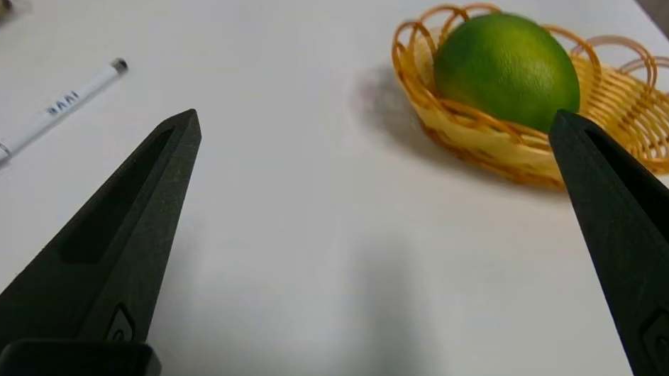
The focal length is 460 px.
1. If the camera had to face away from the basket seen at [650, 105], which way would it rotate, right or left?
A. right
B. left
B. left
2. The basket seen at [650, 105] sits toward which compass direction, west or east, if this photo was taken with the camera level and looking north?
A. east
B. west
A. east
